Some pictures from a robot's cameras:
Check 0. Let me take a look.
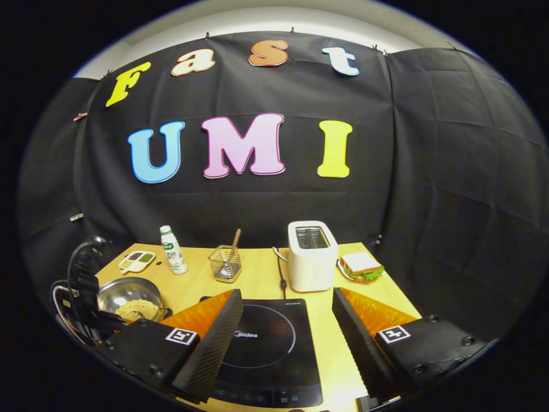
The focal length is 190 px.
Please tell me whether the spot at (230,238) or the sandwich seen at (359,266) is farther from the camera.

The spot at (230,238) sits farther back.

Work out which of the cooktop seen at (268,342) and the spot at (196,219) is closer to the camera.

The cooktop seen at (268,342) sits closer.

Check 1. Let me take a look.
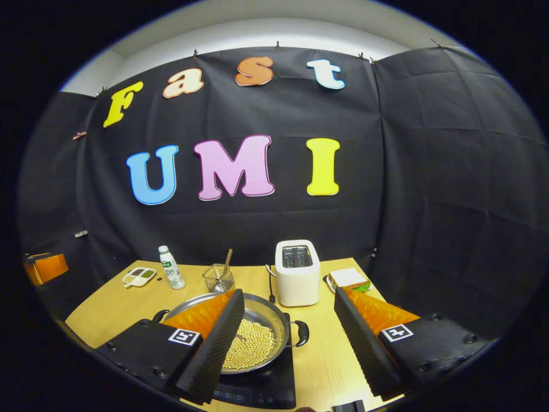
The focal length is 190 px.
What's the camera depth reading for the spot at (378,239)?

I'd say 99.1 cm.

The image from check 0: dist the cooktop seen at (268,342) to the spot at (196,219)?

About 73.7 cm.

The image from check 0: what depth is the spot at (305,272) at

Roughly 44.6 cm from the viewpoint.

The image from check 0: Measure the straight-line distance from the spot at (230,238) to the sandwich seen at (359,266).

That's roughly 63.4 cm.

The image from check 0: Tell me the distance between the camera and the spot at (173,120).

Close to 69.3 cm.

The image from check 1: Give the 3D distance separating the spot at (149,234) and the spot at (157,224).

Roughly 9.0 cm.

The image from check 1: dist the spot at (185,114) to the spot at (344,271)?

My estimate is 107.4 cm.

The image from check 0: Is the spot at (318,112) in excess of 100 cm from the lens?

No

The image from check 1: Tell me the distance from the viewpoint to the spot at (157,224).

84.5 cm from the camera.

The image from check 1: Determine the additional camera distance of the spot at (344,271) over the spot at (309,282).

By about 12.6 cm.

